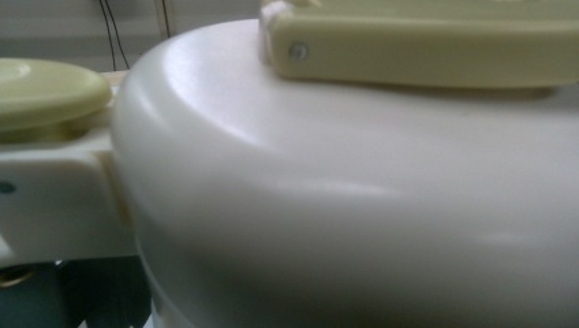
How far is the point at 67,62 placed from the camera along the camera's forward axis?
3.674ft

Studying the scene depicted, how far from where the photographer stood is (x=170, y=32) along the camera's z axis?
1.290 meters

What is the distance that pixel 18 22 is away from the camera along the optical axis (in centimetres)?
99.5

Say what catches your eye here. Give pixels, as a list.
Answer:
- cream plastic lid (355, 190)
- yellow-green handle (422, 41)

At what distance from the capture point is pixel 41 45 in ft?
3.463

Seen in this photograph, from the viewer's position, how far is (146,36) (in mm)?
1245

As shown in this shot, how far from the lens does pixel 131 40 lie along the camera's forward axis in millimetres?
1218

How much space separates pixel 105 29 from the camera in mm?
1140
